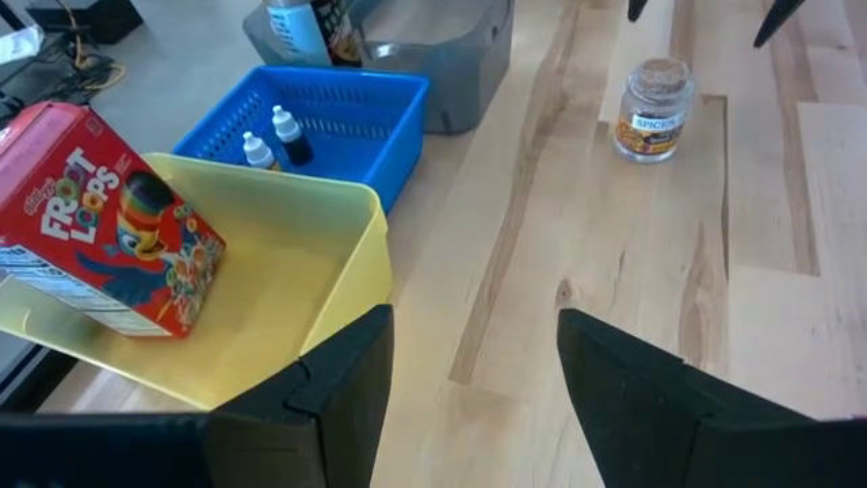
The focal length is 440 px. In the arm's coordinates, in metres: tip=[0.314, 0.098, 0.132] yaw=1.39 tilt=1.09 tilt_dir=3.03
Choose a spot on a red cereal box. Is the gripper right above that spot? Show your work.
Red cereal box: pixel (102, 224)
Going straight down, the gripper lands at: (500, 471)
Error right in the picture ≈ -0.184 m
Error up in the picture ≈ 0.095 m
Picture right, in the arm's axes = (cos(yaw), sin(yaw)) = (cos(1.39), sin(1.39)) = (0.180, 0.984)
Picture up, in the arm's axes = (-sin(yaw), cos(yaw)) = (-0.984, 0.180)
Move = error right * picture right + error up * picture up = -0.184 * (0.180, 0.984) + 0.095 * (-0.984, 0.180) = (-0.127, -0.164) m
Target = tip + move = (0.314, 0.098) + (-0.127, -0.164) = (0.187, -0.066) m
Distance to move = sqrt((-0.127)^2 + (-0.164)^2) = 0.207 m
Lined up (within 0.02 m)? 0.207 >= 0.02, so no
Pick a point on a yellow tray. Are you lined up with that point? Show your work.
Yellow tray: pixel (259, 290)
Going straight down, the gripper lands at: (500, 471)
Error right in the picture ≈ -0.144 m
Error up in the picture ≈ 0.112 m
Picture right, in the arm's axes = (cos(yaw), sin(yaw)) = (cos(1.39), sin(1.39)) = (0.180, 0.984)
Picture up, in the arm's axes = (-sin(yaw), cos(yaw)) = (-0.984, 0.180)
Move = error right * picture right + error up * picture up = -0.144 * (0.180, 0.984) + 0.112 * (-0.984, 0.180) = (-0.136, -0.122) m
Target = tip + move = (0.314, 0.098) + (-0.136, -0.122) = (0.178, -0.024) m
Distance to move = sqrt((-0.136)^2 + (-0.122)^2) = 0.183 m
Lined up (within 0.02 m)? 0.183 >= 0.02, so no
